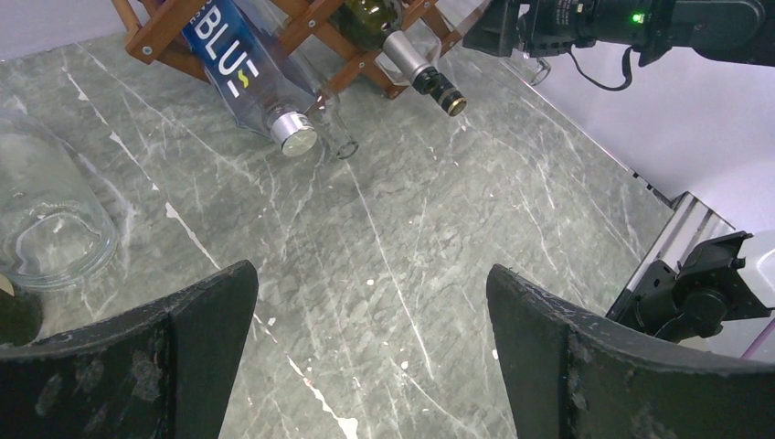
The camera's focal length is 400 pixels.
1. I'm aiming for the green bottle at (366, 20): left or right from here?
left
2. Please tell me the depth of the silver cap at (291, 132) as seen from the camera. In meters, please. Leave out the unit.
0.323
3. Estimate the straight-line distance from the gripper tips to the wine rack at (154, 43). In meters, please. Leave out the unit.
0.308
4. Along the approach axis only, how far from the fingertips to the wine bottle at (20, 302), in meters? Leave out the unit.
0.066
